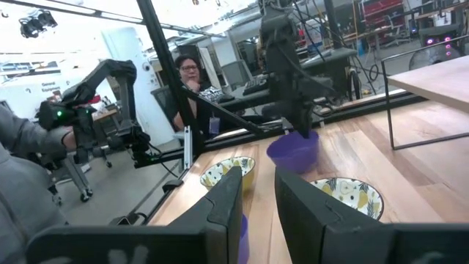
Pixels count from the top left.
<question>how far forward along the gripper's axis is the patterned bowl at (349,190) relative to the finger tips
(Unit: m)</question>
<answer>0.187 metres</answer>
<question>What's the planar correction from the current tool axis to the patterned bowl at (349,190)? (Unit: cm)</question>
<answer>14.9 centimetres to the right / 13.5 centimetres down</answer>
